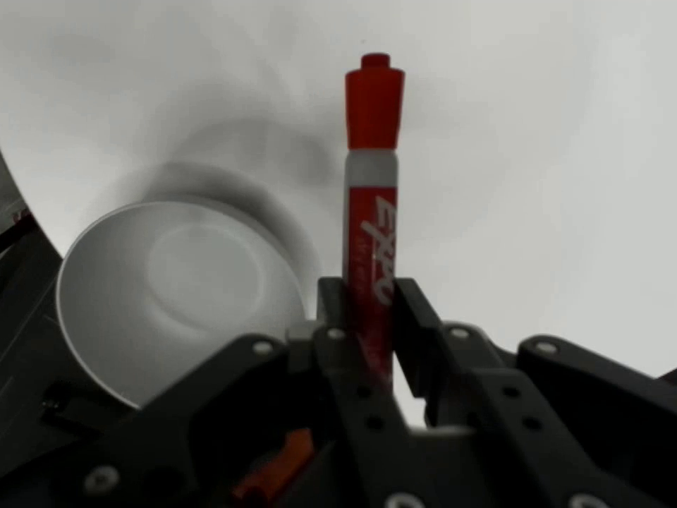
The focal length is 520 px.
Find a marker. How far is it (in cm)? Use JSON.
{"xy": [371, 212], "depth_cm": 15.4}
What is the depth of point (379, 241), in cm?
15.6
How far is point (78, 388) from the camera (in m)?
1.438
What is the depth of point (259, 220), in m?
0.376
